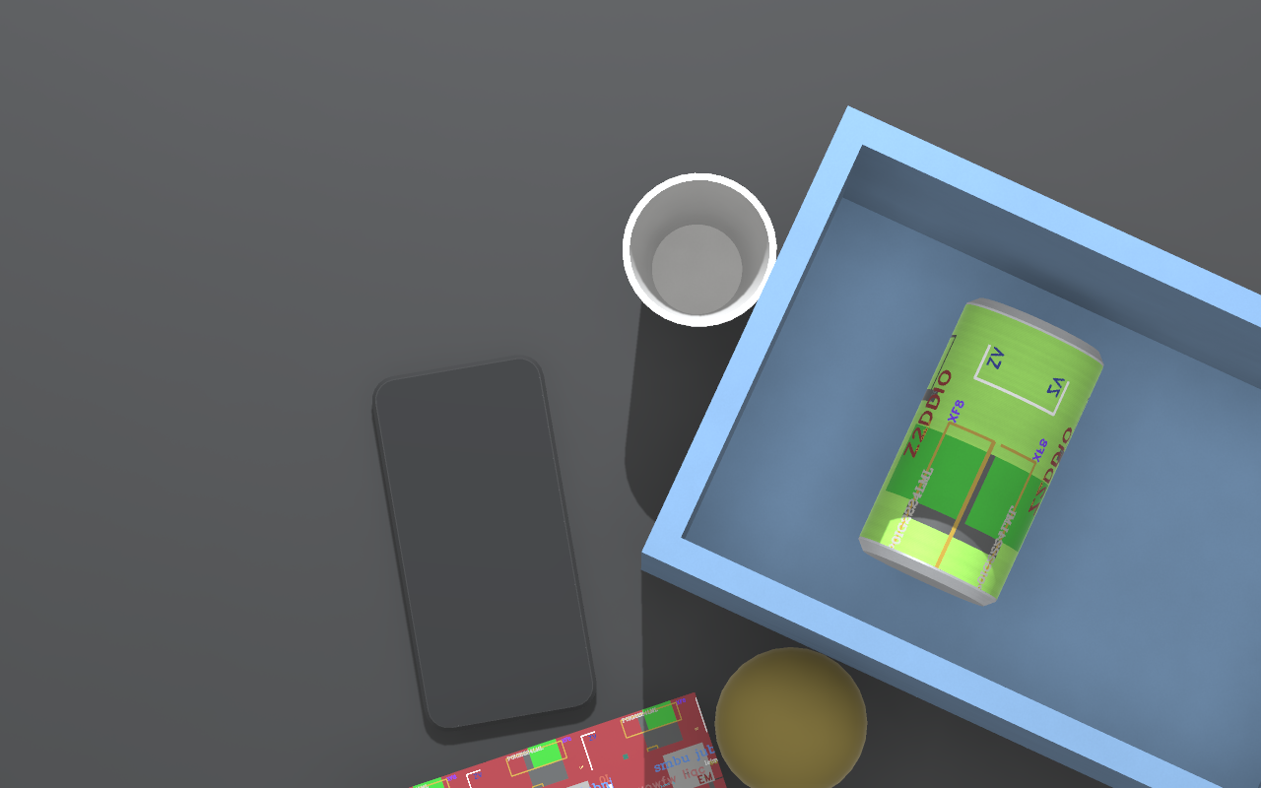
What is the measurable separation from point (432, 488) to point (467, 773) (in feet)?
0.42

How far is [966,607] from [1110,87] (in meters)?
0.24

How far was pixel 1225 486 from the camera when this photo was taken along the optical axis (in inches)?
97.40

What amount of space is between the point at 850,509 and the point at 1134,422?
13.2 centimetres

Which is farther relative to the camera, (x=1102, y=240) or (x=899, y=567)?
(x=899, y=567)

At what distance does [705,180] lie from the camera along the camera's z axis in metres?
2.38

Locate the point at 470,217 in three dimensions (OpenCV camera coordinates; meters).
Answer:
(-0.071, -0.079, 2.485)

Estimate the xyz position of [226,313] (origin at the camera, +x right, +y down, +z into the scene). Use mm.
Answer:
(-180, -36, 2482)

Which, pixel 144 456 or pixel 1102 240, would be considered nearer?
pixel 1102 240

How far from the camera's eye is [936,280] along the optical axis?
248.0 centimetres

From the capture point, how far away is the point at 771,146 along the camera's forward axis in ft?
8.16

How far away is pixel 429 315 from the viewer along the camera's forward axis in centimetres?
248.2

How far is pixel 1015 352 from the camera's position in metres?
2.41

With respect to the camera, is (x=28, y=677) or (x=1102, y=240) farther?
(x=28, y=677)

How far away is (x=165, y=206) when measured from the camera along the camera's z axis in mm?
2485

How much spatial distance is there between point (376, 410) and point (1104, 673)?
343mm

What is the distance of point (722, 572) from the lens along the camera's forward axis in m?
2.25
